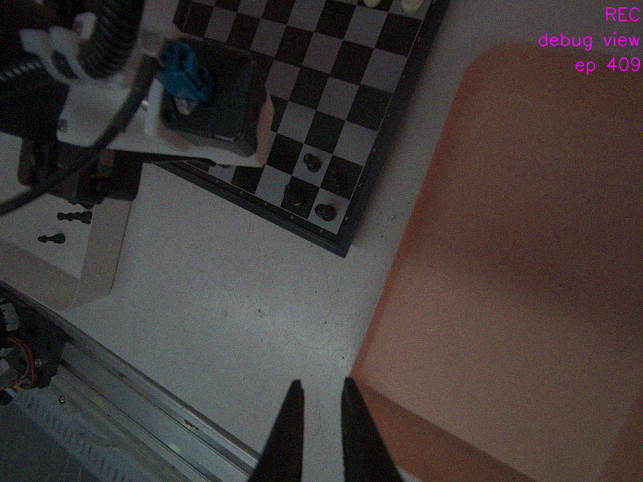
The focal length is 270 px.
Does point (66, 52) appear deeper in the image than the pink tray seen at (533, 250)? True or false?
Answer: False
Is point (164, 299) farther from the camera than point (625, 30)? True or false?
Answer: True
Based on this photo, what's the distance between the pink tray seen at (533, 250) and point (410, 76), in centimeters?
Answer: 15.2 centimetres
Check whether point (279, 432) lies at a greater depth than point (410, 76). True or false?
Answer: False
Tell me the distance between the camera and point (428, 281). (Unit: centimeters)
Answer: 21.8 centimetres
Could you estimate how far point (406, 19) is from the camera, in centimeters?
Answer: 20.8 centimetres
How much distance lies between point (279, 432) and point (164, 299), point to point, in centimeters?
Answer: 27.5 centimetres
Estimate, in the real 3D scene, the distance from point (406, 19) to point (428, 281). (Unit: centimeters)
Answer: 19.1 centimetres
